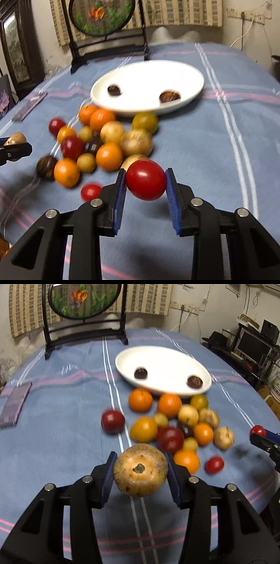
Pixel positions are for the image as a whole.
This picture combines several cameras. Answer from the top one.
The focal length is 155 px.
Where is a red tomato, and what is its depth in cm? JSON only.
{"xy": [146, 180], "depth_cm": 10.6}
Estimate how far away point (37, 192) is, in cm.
18.0
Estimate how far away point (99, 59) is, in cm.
67.6
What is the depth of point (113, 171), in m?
0.200
